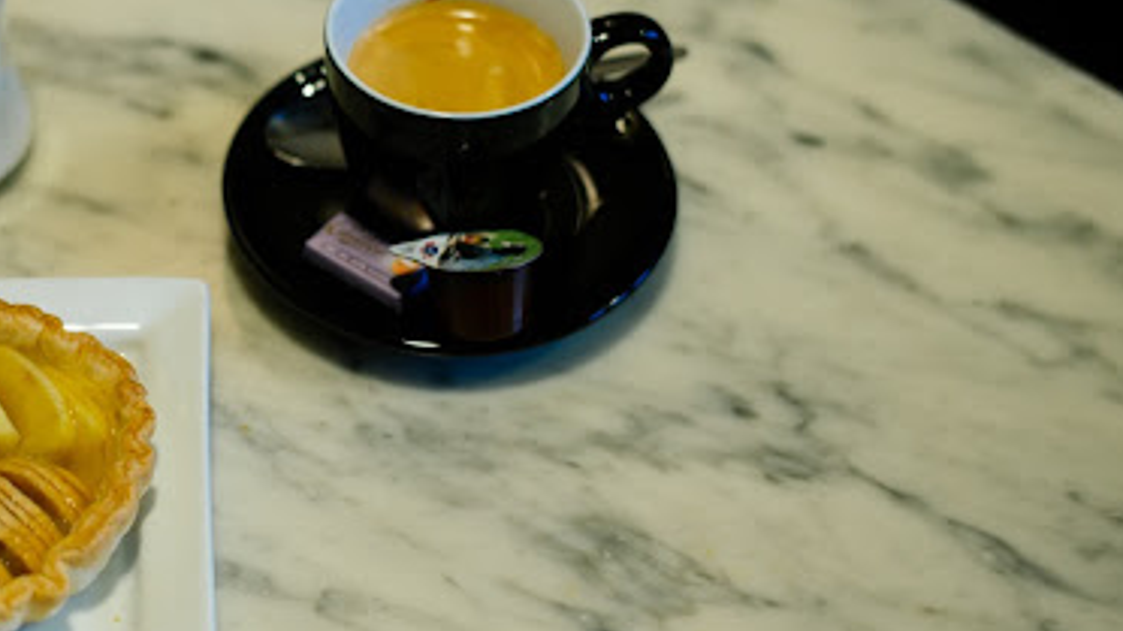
The black saucer — real length?
0.135 m or so.
